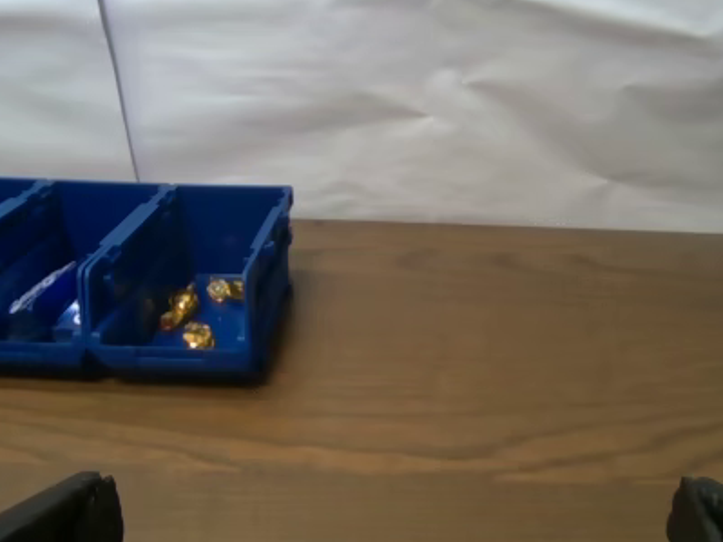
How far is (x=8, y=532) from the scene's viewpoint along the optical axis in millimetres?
74

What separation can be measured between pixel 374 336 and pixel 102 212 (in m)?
0.237

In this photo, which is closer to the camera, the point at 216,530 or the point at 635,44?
the point at 216,530

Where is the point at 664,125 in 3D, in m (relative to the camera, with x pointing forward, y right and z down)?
(0.534, 0.281, -0.135)

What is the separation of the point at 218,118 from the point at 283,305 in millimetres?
229

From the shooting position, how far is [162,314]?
1.440 ft

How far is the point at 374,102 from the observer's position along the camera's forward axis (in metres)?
0.557

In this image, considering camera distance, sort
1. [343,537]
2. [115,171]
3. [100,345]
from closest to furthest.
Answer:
[343,537] → [100,345] → [115,171]

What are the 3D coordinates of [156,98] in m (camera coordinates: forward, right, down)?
(0.581, -0.192, -0.162)

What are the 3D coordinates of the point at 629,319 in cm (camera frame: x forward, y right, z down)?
(43.8, 20.6, 3.7)

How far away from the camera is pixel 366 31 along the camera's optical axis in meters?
0.530

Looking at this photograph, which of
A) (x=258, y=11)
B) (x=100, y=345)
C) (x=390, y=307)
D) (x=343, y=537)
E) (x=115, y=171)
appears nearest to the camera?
(x=343, y=537)

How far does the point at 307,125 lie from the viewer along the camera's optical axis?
22.65 inches

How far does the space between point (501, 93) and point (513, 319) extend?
0.732 ft

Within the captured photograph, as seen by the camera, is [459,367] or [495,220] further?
[495,220]

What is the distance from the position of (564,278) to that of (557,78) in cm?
18.2

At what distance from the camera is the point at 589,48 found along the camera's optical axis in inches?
20.19

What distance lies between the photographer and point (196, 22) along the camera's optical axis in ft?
1.789

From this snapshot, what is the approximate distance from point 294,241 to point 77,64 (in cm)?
26.2

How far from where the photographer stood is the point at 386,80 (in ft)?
1.795

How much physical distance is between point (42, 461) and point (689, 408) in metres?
0.376

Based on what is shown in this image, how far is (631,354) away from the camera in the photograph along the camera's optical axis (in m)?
0.401

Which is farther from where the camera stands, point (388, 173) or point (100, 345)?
point (388, 173)
